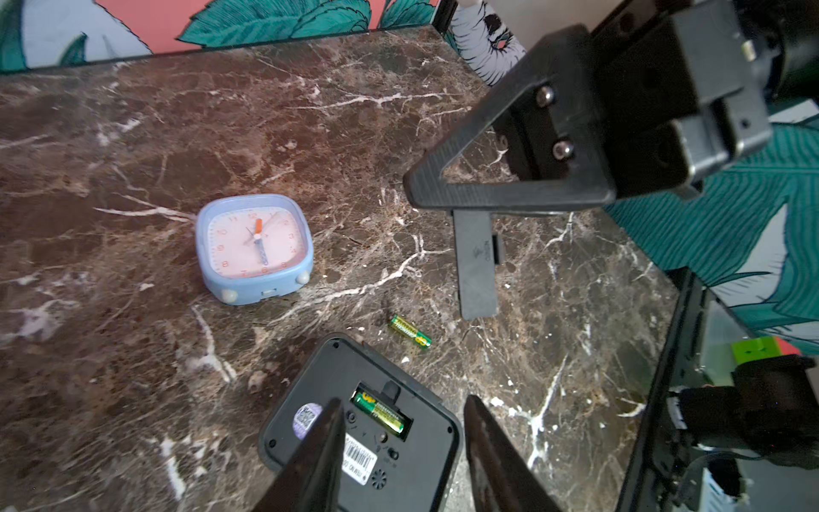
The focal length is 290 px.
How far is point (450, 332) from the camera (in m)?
0.330
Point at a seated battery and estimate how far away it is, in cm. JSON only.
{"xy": [384, 409], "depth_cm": 24.1}
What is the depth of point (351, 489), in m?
0.207
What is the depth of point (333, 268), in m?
0.314
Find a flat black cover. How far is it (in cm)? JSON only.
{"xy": [477, 266], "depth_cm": 12.7}
